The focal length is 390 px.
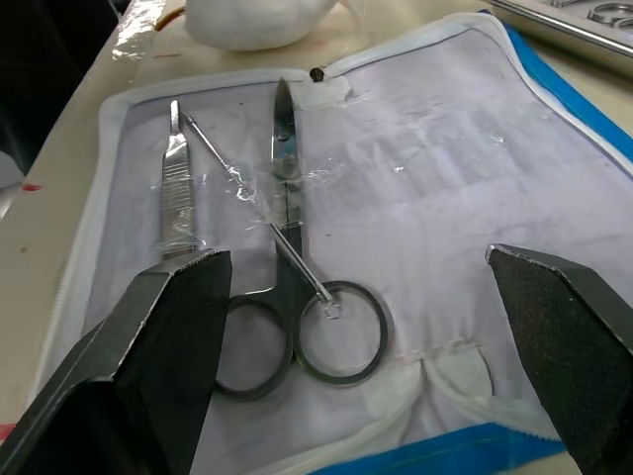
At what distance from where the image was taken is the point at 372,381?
0.299 feet

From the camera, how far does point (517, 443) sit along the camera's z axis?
7.9 centimetres

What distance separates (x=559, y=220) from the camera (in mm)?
115

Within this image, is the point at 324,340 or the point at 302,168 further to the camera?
the point at 302,168

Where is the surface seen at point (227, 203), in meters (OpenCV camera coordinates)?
(-0.030, -0.010, 0.131)

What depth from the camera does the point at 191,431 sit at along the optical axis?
0.241ft

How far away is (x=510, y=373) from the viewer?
8.8cm

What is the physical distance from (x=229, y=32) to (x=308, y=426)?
0.170 m

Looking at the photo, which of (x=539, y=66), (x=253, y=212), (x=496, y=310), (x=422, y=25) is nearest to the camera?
(x=496, y=310)

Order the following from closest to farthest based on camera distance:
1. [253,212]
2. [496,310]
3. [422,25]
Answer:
[496,310] < [253,212] < [422,25]

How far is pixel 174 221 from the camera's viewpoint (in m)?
0.127

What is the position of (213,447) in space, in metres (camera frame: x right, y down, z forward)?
(-0.023, 0.048, 0.085)

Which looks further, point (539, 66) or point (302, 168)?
point (539, 66)

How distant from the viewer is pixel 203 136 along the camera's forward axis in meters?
0.153

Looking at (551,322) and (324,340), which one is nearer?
(551,322)

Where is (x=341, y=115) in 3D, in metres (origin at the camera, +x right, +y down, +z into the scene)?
(0.010, -0.049, 0.159)

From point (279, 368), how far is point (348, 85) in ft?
0.419

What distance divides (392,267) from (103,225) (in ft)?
0.314

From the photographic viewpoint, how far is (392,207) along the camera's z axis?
0.127 m

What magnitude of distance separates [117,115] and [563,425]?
0.187 metres

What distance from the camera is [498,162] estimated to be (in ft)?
0.437

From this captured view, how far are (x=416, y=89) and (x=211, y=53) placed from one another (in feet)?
0.400

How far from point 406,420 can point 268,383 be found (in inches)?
1.28
